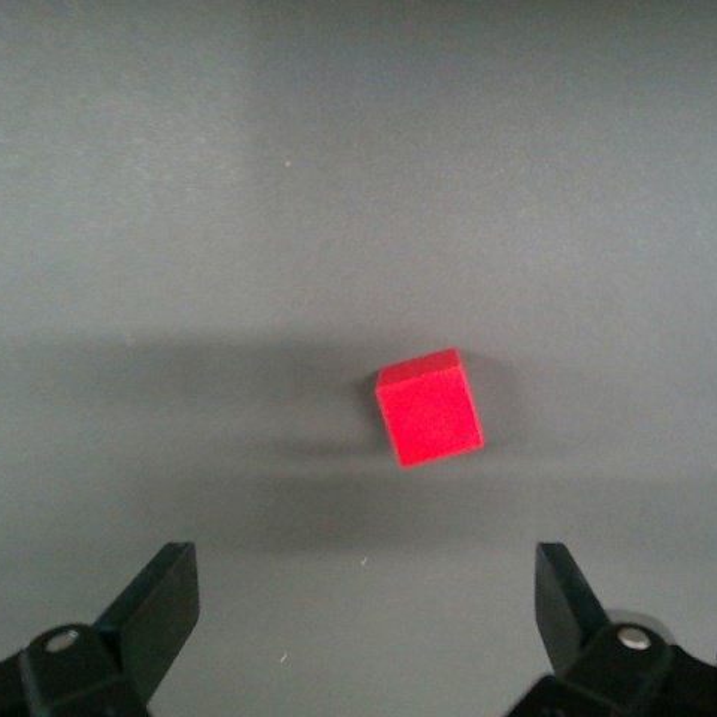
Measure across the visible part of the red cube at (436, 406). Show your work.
Real size: about 3.6 cm
Opposite edges: (383, 422), (472, 396)
Size in the image = sqrt((472 - 383)^2 + (422 - 396)^2) = 93 px
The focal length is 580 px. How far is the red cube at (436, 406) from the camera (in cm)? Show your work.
Depth = focal length * real size / size in the image = 580 * 3.6 / 93 = 22.5 cm
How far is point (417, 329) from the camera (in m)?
0.258
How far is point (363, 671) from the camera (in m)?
0.291
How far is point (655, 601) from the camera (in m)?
0.281
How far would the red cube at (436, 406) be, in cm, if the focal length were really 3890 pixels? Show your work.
Depth = focal length * real size / size in the image = 3890 * 3.6 / 93 = 150.6 cm
